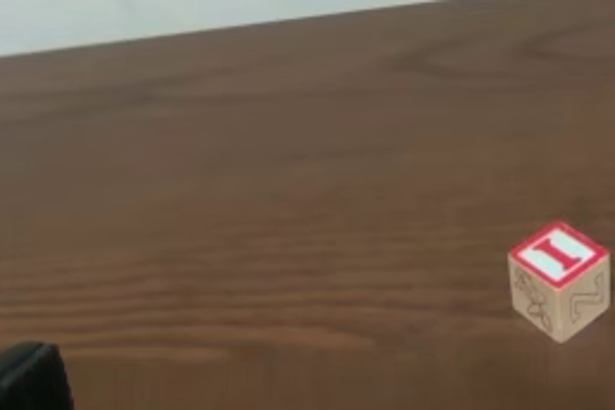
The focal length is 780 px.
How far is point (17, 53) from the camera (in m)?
0.693
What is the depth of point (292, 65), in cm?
56.1
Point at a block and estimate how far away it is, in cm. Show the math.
Position in the image: (558, 263)
Edge pixels: (518, 311), (601, 248)
Span in the image = √((601 − 518)² + (311 − 248)²) = 104 px
Real span ≈ 4.4 cm
Distance from the camera = focal length × real span / span in the image = 780 × 4.4 / 104 = 33.0 cm
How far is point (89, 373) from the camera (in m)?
0.332
